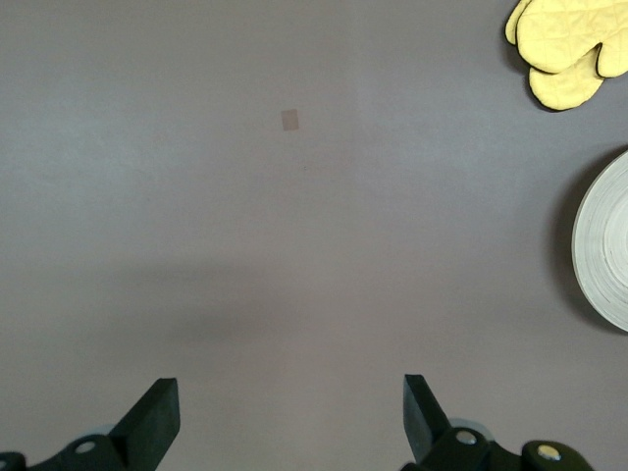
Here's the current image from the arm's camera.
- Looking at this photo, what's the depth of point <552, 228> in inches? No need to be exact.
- Roughly 23 inches.
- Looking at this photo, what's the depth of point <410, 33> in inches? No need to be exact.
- Roughly 21 inches.
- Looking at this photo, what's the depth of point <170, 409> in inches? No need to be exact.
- Roughly 6 inches.
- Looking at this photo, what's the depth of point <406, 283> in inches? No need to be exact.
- Roughly 23 inches.
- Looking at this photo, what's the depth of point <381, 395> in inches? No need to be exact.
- Roughly 24 inches.
